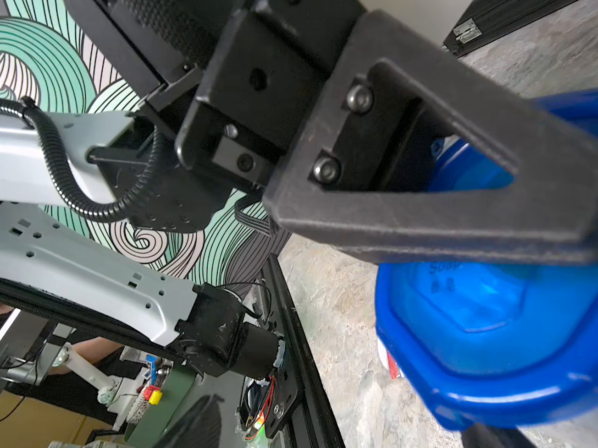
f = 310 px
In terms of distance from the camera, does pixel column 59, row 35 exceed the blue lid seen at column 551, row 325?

Yes

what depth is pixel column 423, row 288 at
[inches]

~3.5 in

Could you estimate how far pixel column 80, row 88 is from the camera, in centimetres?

~60.7 cm

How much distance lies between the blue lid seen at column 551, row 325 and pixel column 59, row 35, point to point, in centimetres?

~76.0 cm

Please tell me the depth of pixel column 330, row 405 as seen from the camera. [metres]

~0.312 m

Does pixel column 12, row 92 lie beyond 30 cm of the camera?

Yes

